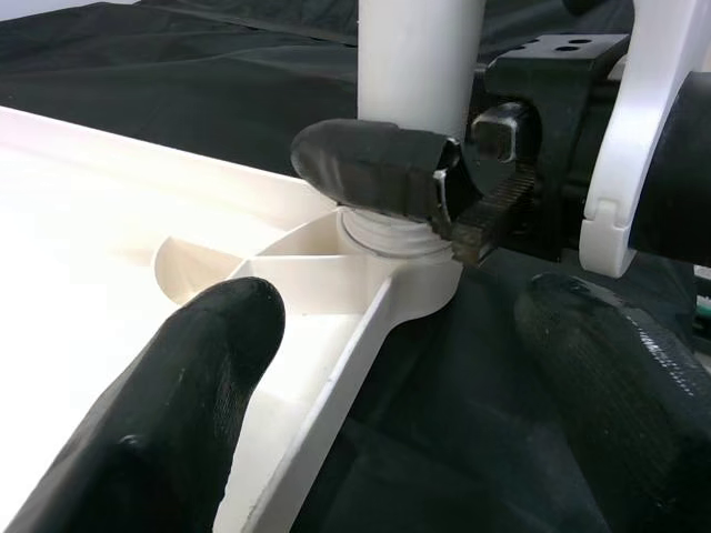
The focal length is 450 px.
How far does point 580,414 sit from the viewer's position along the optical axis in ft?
0.239

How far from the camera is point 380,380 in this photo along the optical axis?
18.0 cm

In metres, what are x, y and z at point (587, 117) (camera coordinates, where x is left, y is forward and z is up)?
(-0.054, 0.105, 0.035)

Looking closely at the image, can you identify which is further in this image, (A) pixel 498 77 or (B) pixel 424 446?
(B) pixel 424 446

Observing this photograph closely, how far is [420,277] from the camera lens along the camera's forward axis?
17.2 cm

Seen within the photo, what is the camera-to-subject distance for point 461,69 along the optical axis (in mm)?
131

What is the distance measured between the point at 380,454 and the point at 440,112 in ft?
0.382

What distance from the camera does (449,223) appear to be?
0.406 ft

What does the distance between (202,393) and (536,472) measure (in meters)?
0.133

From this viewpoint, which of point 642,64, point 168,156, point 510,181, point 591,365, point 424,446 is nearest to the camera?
point 591,365

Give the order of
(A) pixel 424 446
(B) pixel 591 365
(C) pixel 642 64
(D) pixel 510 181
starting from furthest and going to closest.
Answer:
(A) pixel 424 446 → (D) pixel 510 181 → (C) pixel 642 64 → (B) pixel 591 365

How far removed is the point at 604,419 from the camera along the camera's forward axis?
0.068m

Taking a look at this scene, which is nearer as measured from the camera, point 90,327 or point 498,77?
point 498,77

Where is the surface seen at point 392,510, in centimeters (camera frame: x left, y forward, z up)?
(-1.1, 14.5, -7.9)

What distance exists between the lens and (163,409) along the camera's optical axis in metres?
0.058

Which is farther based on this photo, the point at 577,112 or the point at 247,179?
the point at 247,179

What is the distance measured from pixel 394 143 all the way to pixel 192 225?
12.3 centimetres

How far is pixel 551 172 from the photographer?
112 millimetres

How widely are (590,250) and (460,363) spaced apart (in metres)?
0.091

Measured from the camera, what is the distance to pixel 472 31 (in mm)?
127

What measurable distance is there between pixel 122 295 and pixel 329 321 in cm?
9.4

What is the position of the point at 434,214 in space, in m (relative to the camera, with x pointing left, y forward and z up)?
(-0.021, 0.124, 0.014)

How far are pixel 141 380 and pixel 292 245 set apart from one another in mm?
114
